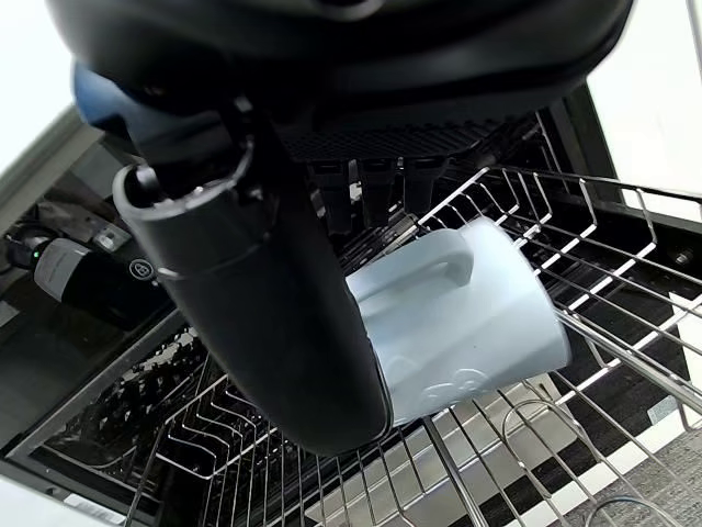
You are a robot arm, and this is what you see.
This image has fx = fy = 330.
<question>Estimate the camera's range to the surface at x=58, y=169. A rough figure will do.</question>
<answer>0.17 m</answer>
<question>Quick one: depth of the surface at x=336, y=170? A rough figure will do.</question>
<answer>0.12 m</answer>
<question>Please compute the straight-line distance between the surface at x=336, y=170 and the surface at x=102, y=382. A rough figure will do.</question>
<answer>0.25 m</answer>
